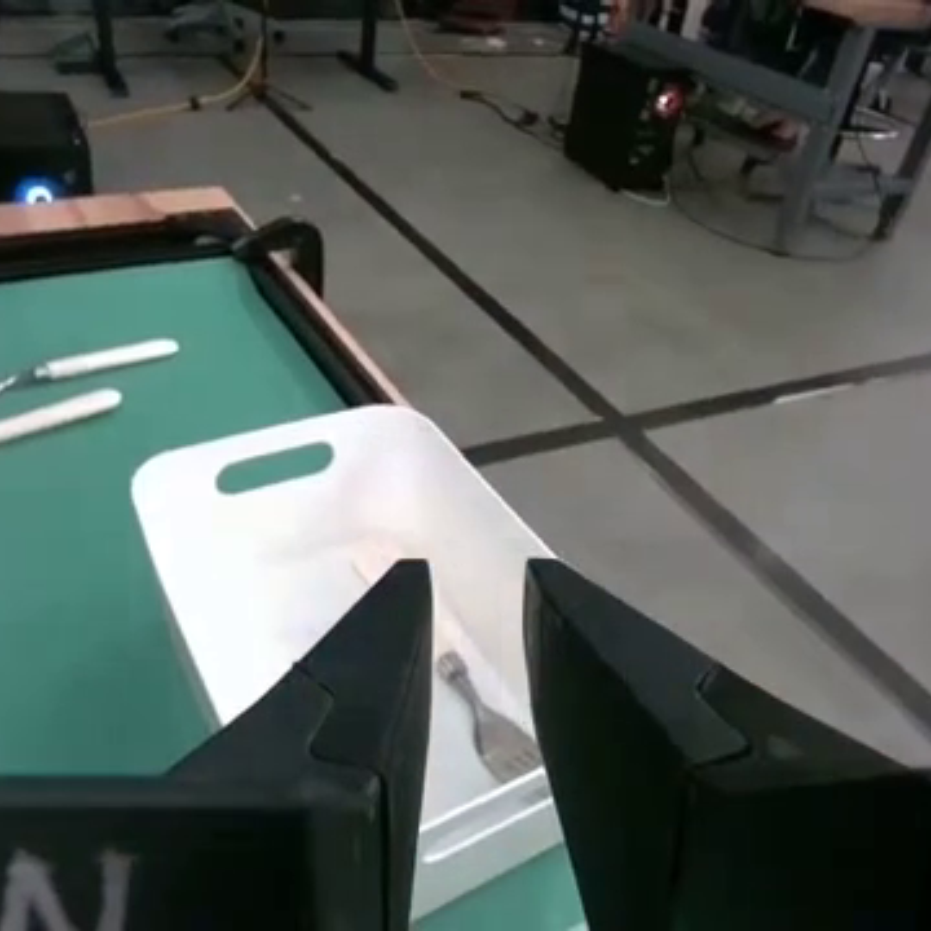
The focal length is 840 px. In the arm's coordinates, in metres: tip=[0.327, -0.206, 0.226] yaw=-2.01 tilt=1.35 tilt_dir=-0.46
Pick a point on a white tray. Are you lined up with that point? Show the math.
White tray: at (272, 554)
Where the gripper would land if it went straight down: below the picture
Error right in the picture: about -0.059 m
Error up in the picture: about 0.235 m
Picture right, in the arm's axes = (cos(yaw), sin(yaw)) = (cos(-2.01), sin(-2.01)) = (-0.425, -0.905)
Picture up, in the arm's axes = (-sin(yaw), cos(yaw)) = (0.905, -0.425)
Move = error right * picture right + error up * picture up = -0.059 * (-0.425, -0.905) + 0.235 * (0.905, -0.425) = (0.238, -0.046) m
Goal = tip + move = (0.327, -0.206) + (0.238, -0.046) = (0.565, -0.252) m
Distance to move = sqrt(0.238^2 + (-0.046)^2) = 0.242 m
Lined up (within 0.02 m)? 0.242 >= 0.02, so no
